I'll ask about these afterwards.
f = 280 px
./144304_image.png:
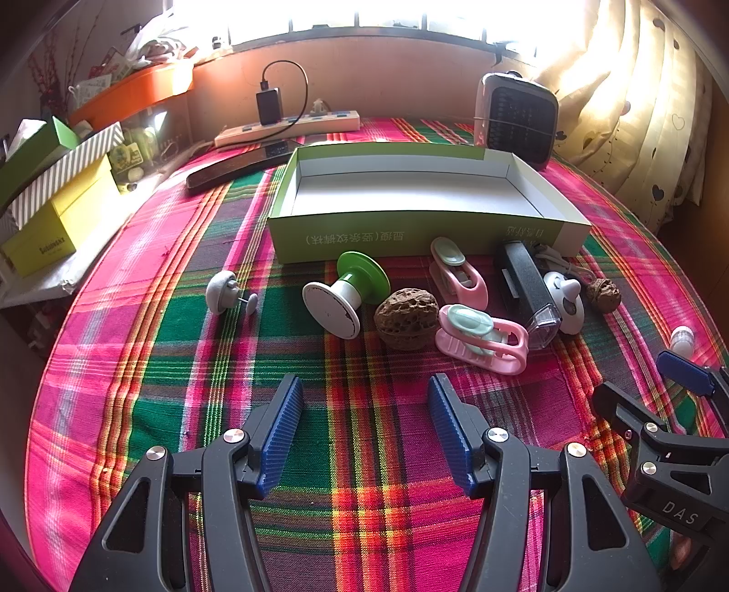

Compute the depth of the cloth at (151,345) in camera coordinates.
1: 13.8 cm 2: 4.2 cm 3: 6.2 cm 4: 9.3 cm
1

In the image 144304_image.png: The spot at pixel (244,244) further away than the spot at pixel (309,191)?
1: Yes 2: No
2

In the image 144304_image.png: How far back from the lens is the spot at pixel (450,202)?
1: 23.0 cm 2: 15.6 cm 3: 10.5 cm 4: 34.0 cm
1

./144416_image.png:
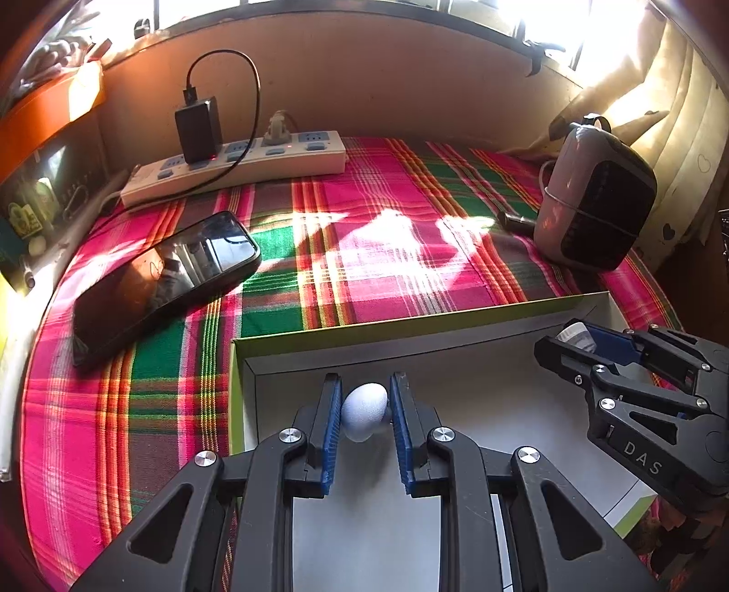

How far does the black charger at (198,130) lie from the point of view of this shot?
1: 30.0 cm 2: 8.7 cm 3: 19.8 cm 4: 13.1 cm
3

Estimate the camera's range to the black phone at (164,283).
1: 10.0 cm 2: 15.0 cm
2

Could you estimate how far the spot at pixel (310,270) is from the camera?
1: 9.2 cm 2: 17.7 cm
2

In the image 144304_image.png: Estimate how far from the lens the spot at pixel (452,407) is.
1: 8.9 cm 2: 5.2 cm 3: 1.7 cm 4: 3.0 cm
1

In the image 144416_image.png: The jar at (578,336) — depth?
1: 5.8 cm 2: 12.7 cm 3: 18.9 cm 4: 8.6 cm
2

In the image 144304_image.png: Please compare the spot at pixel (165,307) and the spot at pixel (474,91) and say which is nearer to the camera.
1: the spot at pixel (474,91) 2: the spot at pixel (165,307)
2

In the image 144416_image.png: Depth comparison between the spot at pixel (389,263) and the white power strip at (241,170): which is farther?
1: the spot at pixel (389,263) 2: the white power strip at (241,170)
2

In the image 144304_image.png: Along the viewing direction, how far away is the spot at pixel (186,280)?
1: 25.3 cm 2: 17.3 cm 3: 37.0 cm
2

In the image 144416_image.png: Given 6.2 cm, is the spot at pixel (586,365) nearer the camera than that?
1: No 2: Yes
1

